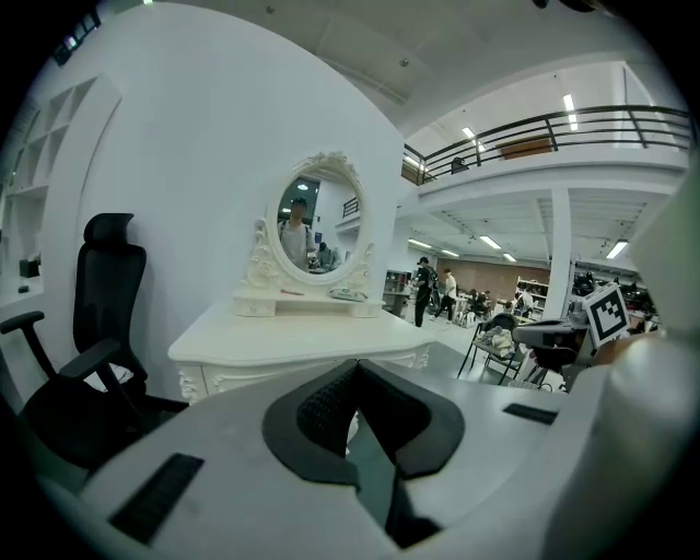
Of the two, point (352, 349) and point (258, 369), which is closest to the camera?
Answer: Point (258, 369)
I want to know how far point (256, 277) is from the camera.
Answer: 26.7 in
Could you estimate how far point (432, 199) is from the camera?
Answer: 111.1 in
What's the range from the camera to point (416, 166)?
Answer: 120.8 in
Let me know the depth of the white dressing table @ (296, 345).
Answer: 19.1 in
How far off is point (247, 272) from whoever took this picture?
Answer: 26.0 in
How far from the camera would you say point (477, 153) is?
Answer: 79.5 in
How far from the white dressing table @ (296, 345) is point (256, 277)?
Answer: 15.4 in
